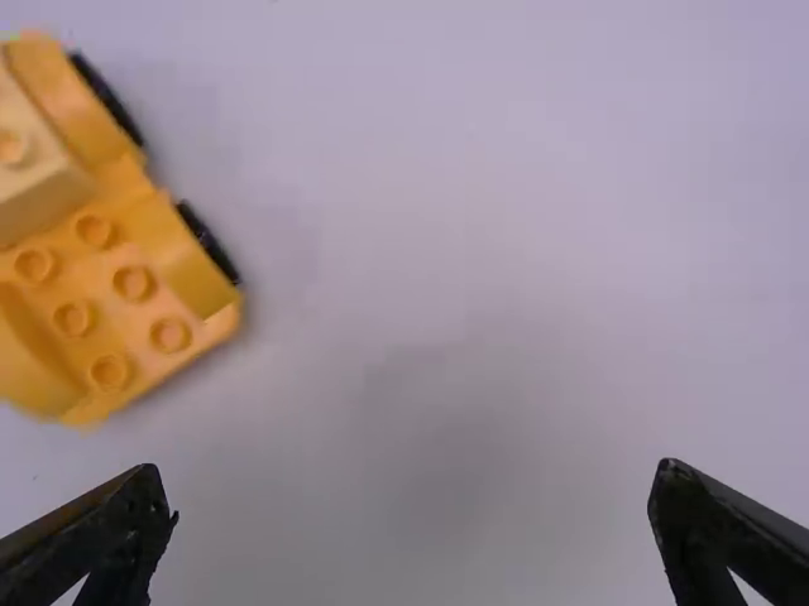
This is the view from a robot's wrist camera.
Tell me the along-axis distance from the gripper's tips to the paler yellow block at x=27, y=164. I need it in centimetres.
Around 4.0 centimetres forward.
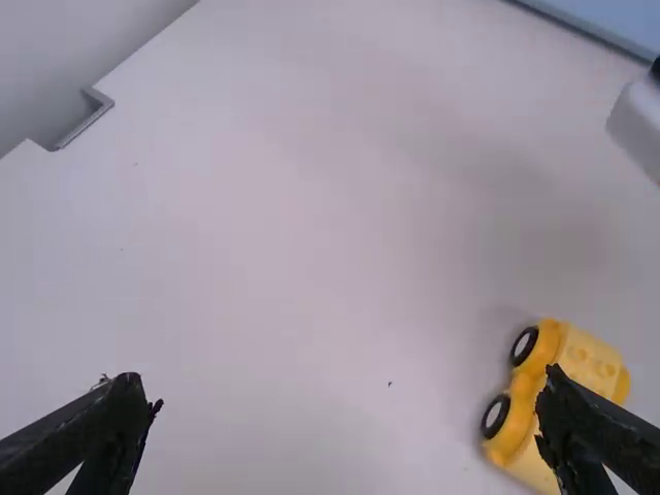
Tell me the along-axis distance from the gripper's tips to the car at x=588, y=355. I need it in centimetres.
Around 10.8 centimetres forward.
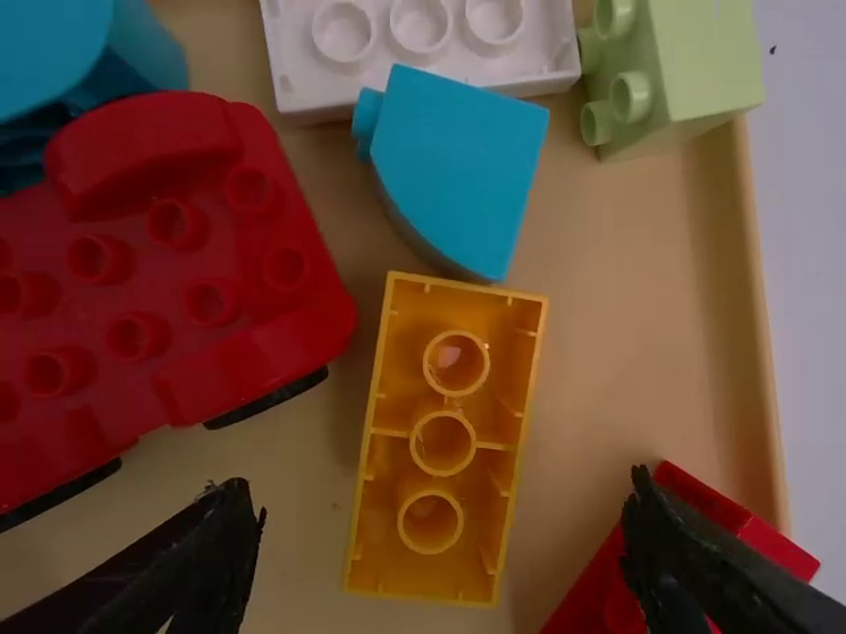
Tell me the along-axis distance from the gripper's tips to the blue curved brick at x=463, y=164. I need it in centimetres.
Around 2.8 centimetres forward.
